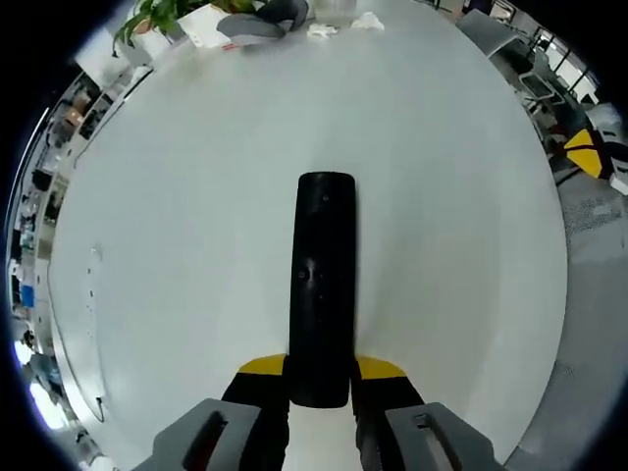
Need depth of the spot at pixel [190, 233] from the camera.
0.143 m.
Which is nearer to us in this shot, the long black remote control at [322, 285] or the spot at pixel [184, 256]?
That's the long black remote control at [322, 285].
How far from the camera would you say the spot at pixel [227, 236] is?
0.140 m from the camera.
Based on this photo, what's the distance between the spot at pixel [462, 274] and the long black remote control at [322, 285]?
About 0.102 m, straight-line.
